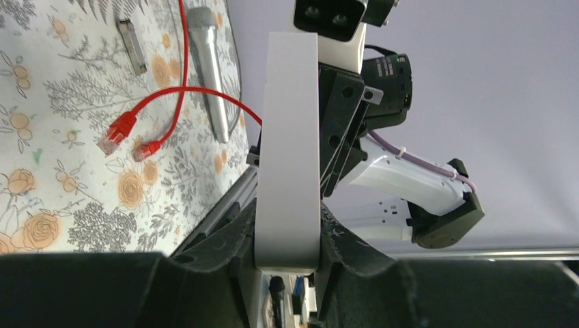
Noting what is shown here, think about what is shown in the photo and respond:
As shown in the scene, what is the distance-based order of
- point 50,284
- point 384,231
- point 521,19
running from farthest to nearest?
point 521,19 > point 384,231 > point 50,284

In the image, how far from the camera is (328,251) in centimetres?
8.2

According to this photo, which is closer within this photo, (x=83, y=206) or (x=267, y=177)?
(x=267, y=177)

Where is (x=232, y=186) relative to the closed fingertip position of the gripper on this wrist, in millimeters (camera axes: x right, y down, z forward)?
(-133, 27, 528)

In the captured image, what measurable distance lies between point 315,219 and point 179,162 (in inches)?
14.51

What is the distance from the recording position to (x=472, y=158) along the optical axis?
0.777 m

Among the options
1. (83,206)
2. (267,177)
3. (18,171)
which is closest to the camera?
(267,177)

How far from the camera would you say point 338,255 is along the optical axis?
0.252 ft

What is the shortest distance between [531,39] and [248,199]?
0.775 meters

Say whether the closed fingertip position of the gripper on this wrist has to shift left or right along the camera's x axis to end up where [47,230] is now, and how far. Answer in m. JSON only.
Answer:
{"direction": "left", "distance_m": 0.187}

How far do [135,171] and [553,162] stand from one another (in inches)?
37.79

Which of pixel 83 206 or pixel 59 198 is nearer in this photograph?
pixel 59 198

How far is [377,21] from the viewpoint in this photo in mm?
181

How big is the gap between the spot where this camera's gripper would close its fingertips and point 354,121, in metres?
0.113

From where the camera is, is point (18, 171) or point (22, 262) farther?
point (18, 171)

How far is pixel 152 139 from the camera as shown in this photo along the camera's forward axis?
0.371m

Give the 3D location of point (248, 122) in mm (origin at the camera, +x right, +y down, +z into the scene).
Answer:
(-118, -123, 815)

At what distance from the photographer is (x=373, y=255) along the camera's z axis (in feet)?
0.255

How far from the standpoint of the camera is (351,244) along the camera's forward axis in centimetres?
8.6

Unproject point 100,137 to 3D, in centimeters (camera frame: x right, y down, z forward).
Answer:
(-18.6, -2.9, 28.5)

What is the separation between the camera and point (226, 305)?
0.198 feet

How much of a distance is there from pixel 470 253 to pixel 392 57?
79.0 cm

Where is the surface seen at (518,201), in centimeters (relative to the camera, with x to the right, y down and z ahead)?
(62.8, 9.6, 80.0)

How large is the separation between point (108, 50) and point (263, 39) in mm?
503

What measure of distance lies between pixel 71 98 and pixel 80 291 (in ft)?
0.953

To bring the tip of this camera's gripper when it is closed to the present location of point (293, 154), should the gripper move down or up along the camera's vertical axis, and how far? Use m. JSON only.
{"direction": "up", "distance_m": 0.024}

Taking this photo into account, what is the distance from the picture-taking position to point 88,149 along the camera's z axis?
27.0 centimetres
